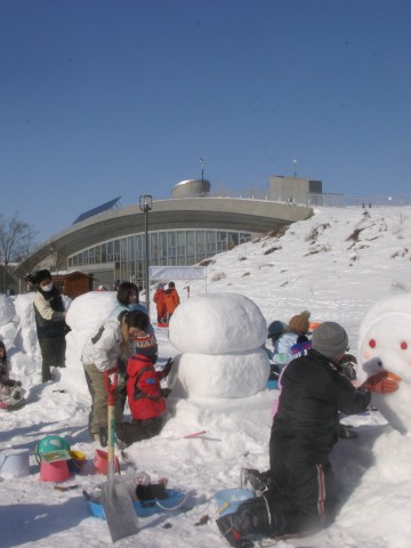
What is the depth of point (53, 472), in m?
5.008
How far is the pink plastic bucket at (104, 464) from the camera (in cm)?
522.3
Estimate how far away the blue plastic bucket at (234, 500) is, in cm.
426.2
